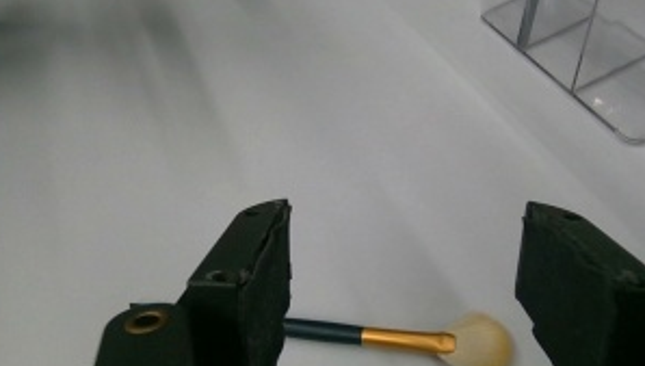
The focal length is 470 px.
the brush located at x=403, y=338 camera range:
17.3 cm
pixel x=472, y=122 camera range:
23.5 cm
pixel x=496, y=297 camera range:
18.1 cm
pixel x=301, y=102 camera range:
27.2 cm
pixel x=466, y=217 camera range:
20.5 cm
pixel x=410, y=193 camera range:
21.9 cm
